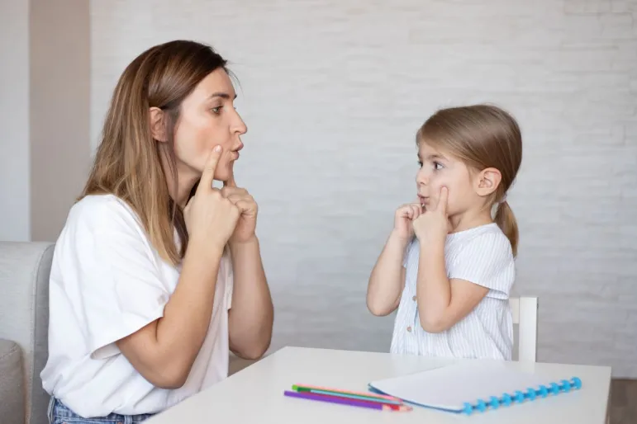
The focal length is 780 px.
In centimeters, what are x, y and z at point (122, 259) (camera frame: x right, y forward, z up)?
(-32, 126, -8)

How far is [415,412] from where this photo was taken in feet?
3.02

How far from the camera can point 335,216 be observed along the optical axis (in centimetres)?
332

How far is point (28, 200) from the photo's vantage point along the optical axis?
2830 millimetres

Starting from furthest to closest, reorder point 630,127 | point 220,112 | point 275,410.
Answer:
1. point 630,127
2. point 220,112
3. point 275,410

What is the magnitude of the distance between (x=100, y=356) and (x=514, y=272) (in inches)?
32.4

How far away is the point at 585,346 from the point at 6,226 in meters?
2.32

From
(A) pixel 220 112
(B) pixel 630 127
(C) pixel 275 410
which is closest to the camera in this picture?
(C) pixel 275 410

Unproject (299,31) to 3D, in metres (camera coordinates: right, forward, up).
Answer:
(-0.08, 3.33, 0.77)

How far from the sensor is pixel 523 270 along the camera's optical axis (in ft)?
10.6

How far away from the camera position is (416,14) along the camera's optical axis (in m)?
3.26

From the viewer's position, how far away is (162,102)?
1.44 metres

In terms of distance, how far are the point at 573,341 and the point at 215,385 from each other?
2.52 metres

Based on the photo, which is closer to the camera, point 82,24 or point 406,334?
point 406,334

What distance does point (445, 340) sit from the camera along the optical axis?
153cm

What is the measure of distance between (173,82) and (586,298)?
2.33 meters

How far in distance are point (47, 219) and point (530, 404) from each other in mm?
2371

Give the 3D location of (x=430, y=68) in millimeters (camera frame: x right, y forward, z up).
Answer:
(469, 3256, 598)

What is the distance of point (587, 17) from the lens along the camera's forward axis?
3.17 metres

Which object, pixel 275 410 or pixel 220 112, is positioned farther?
pixel 220 112

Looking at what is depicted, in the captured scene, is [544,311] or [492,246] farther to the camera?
[544,311]

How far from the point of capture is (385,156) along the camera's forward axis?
3.27 m

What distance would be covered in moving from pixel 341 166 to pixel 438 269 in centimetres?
186
